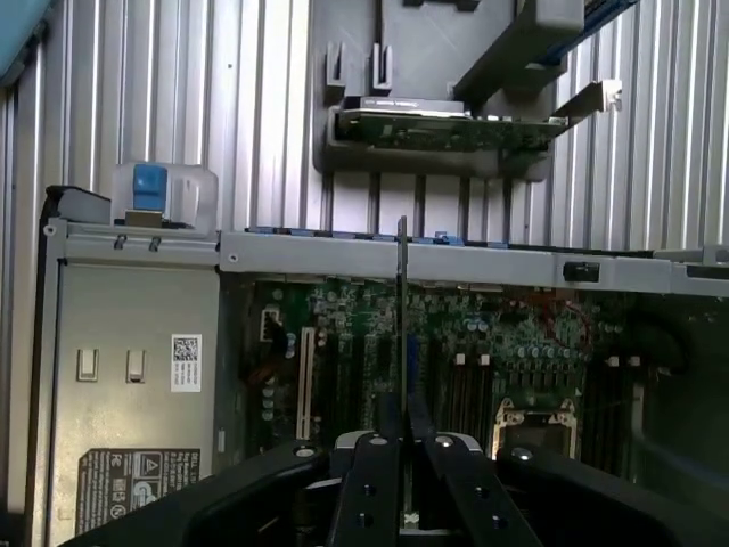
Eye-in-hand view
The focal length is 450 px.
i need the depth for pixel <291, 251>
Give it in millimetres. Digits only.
201
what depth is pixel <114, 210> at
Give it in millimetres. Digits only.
211
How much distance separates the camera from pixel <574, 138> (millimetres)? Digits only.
405
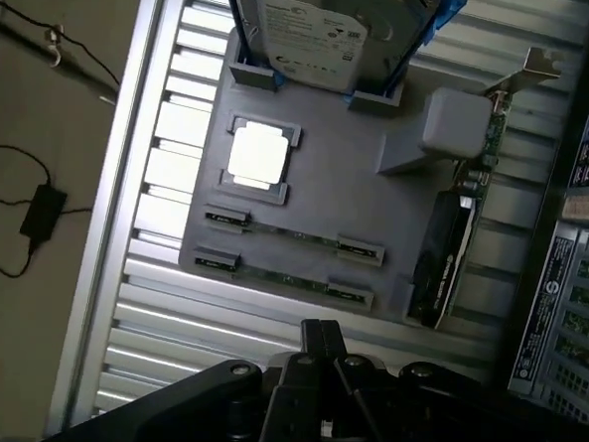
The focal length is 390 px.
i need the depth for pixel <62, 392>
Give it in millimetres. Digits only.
333
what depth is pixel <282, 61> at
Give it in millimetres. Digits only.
275
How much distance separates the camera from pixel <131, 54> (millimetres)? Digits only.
324
